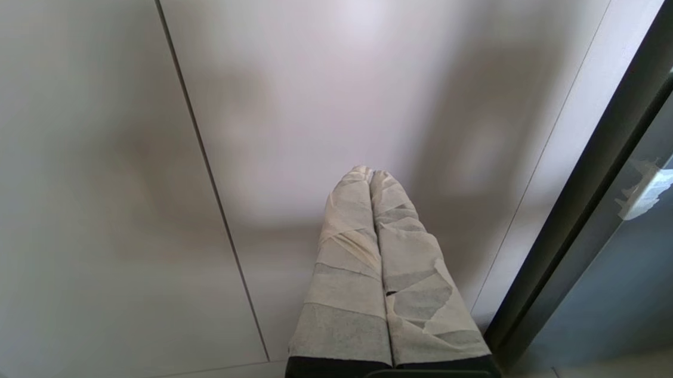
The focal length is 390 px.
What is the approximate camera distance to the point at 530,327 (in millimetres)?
820

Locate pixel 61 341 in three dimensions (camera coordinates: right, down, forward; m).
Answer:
(-0.490, 0.271, 0.676)

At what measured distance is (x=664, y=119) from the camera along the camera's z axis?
491 mm

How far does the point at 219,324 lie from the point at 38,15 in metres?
0.567

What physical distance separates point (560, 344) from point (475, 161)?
0.589m

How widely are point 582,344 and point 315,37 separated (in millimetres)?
923

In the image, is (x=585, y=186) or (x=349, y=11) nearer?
(x=349, y=11)

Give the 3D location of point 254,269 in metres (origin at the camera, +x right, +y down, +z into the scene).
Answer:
(-0.134, 0.131, 0.627)

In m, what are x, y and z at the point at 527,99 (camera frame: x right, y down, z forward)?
(0.238, -0.112, 0.494)

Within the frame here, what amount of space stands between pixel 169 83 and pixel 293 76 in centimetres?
12.5

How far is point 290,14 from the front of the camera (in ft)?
1.219

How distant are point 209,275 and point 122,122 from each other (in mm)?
291

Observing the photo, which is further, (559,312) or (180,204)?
(559,312)

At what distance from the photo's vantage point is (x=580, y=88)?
499 mm

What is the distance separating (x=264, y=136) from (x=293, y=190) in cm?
9.6

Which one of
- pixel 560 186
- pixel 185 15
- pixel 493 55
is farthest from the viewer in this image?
pixel 560 186

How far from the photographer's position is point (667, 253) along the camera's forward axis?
0.644m

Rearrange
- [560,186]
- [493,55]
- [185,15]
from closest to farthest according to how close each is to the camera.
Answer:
[185,15], [493,55], [560,186]

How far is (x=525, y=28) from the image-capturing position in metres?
0.427

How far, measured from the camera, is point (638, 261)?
2.123 ft

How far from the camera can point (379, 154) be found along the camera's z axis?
1.669 feet

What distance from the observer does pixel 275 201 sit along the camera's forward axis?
0.532 meters

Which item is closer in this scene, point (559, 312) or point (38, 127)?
point (38, 127)
